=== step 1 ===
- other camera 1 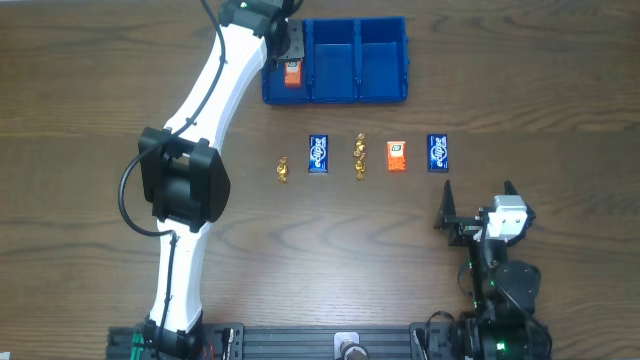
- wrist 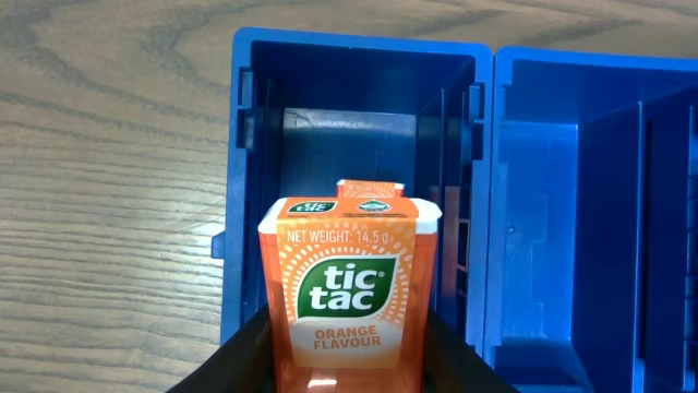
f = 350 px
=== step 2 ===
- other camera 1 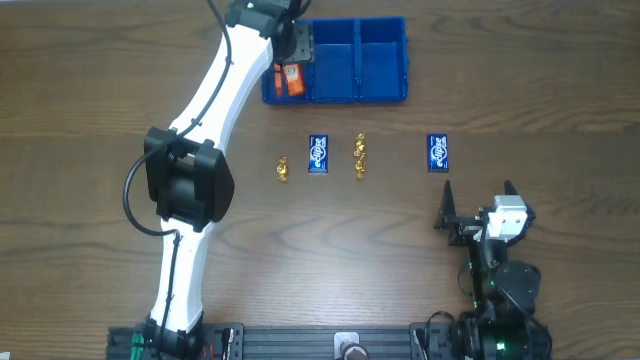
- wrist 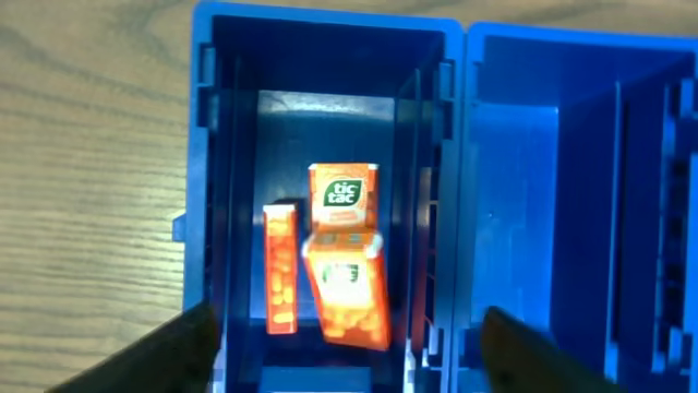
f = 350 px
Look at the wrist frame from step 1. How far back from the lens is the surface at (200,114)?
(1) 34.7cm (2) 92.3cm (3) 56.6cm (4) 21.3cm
4
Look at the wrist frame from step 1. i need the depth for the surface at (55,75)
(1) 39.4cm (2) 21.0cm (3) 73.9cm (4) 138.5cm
2
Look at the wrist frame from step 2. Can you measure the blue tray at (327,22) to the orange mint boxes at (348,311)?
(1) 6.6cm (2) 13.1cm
2
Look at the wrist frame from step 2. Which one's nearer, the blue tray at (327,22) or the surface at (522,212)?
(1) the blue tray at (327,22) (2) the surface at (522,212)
1
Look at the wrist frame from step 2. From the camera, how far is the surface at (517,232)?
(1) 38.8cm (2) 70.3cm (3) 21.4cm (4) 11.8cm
3
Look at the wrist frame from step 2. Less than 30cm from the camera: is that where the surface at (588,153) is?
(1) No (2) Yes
2
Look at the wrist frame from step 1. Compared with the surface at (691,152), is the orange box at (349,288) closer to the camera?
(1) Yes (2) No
1
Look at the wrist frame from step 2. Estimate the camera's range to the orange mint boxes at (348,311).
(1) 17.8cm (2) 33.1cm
1
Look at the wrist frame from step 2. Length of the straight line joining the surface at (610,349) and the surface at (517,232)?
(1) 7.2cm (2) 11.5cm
1
